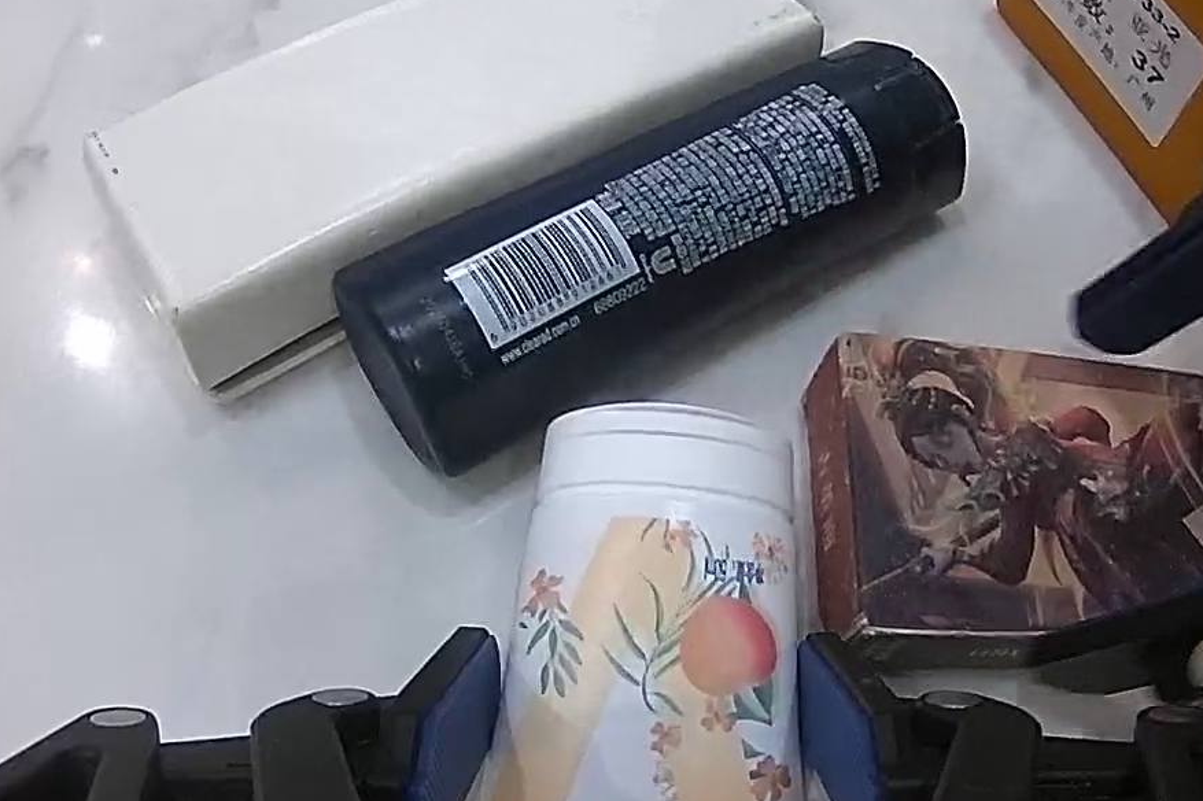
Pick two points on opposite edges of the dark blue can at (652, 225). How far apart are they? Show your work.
Real size ≈ 3.7 cm
Endpoints: (614, 148), (703, 326)
Size in pixels = √((703 − 614)² + (326 − 148)²) = 199 px
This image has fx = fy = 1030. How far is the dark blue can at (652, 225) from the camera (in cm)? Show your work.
Distance = focal length × real size ÷ size in pixels = 1030 × 3.7 ÷ 199 = 19.2 cm
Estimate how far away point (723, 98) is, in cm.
20.6
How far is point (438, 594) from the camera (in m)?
0.18
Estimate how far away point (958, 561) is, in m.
0.17
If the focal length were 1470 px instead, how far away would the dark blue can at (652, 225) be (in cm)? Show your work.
Distance = focal length × real size ÷ size in pixels = 1470 × 3.7 ÷ 199 = 27.3 cm
